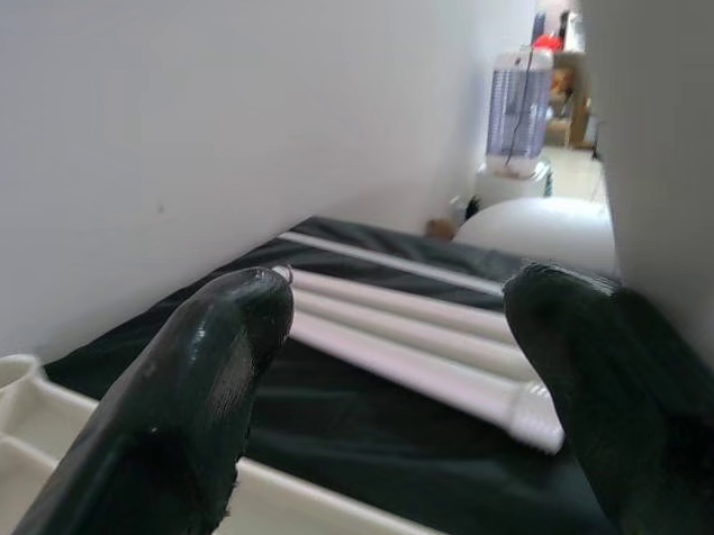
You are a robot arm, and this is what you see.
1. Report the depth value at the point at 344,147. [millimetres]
About 887 millimetres.
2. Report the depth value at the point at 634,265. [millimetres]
About 84 millimetres.
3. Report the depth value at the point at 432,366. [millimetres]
About 451 millimetres.
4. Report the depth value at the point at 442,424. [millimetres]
About 407 millimetres.
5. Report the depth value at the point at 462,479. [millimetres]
About 359 millimetres.
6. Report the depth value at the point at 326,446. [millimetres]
About 389 millimetres.
